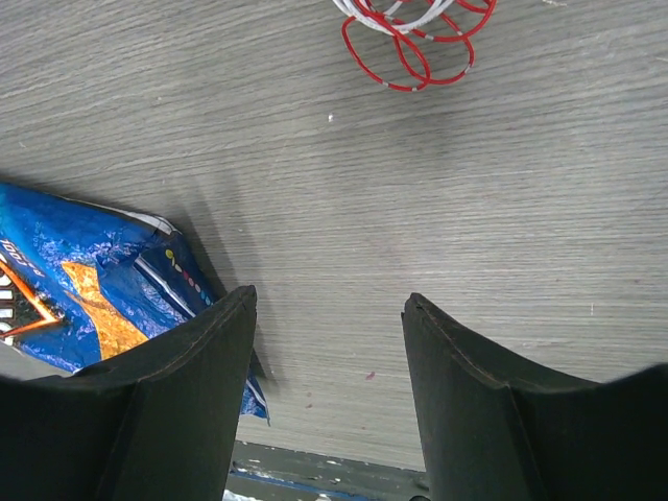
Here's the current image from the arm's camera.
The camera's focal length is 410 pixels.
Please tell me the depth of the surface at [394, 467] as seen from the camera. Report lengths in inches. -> 13.3 inches
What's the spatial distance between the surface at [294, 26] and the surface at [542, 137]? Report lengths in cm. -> 11.3 centimeters
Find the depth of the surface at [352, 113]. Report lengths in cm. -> 18.4 centimeters
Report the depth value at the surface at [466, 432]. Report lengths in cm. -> 7.9 centimeters
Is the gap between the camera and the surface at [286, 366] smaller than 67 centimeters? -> yes
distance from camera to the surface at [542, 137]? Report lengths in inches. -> 6.6 inches
